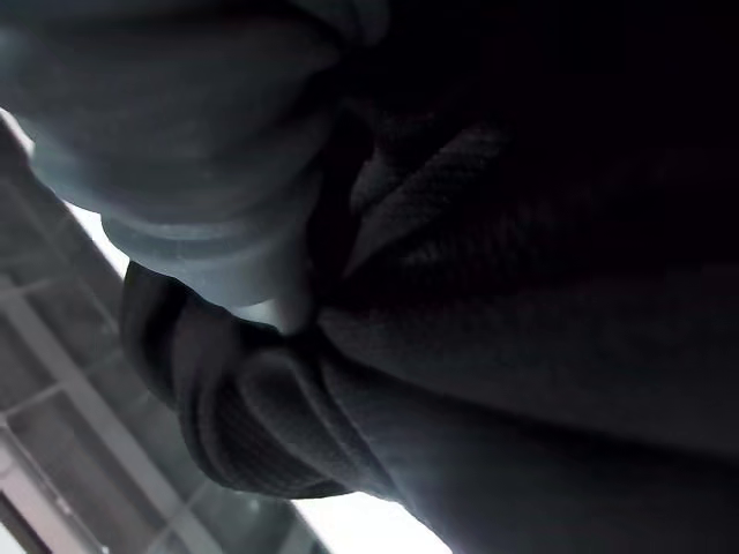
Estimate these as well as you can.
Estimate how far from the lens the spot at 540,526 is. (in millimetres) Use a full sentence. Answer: The camera is separated from the spot at 540,526 by 63 millimetres.
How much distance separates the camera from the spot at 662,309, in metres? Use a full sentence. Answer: In camera coordinates, the spot at 662,309 has a depth of 0.047 metres.
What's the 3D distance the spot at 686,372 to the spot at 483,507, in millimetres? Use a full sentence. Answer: The straight-line distance between the spot at 686,372 and the spot at 483,507 is 42 millimetres.
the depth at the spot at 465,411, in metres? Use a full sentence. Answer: The spot at 465,411 has a depth from the camera of 0.069 metres.
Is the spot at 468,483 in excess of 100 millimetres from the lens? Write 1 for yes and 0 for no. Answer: 0
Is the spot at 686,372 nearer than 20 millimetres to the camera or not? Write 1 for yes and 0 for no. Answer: 0
